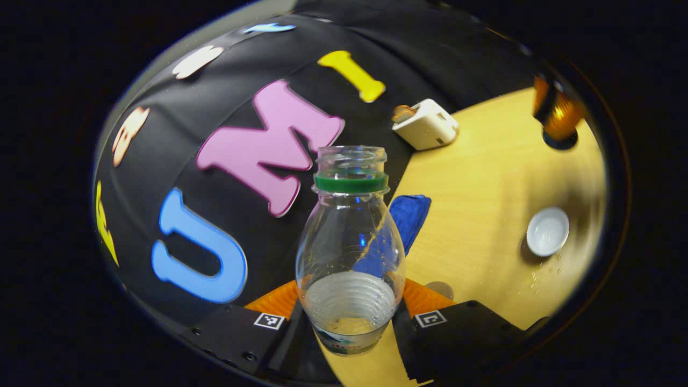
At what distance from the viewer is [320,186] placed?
0.082 m

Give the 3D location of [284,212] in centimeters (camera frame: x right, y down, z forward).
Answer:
(-14.7, 4.9, 40.0)

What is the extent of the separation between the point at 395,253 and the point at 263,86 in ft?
1.794

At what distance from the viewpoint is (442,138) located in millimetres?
438

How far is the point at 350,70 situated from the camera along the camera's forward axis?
0.390 m

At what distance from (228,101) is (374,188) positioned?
1.699ft

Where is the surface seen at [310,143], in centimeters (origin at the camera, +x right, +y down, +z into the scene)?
(-8.6, -15.3, 41.6)

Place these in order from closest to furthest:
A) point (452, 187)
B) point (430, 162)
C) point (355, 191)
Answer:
point (355, 191) → point (452, 187) → point (430, 162)

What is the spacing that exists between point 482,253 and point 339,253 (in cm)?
30.6

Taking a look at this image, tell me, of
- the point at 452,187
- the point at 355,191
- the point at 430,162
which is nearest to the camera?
the point at 355,191

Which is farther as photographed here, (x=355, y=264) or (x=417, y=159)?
(x=417, y=159)

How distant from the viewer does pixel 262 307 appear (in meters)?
0.072

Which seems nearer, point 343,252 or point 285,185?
point 343,252

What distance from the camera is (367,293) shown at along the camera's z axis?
0.241 feet

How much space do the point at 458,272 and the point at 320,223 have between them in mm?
316

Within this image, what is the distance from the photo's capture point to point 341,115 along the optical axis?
444 millimetres

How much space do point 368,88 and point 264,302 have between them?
58.8 cm

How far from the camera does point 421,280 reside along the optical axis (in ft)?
0.955

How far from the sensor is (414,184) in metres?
0.502

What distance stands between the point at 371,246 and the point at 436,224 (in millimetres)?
355

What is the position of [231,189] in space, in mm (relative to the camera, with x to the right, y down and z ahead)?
(-279, -16, 355)

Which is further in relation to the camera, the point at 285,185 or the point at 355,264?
the point at 285,185

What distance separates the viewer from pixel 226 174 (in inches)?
13.69
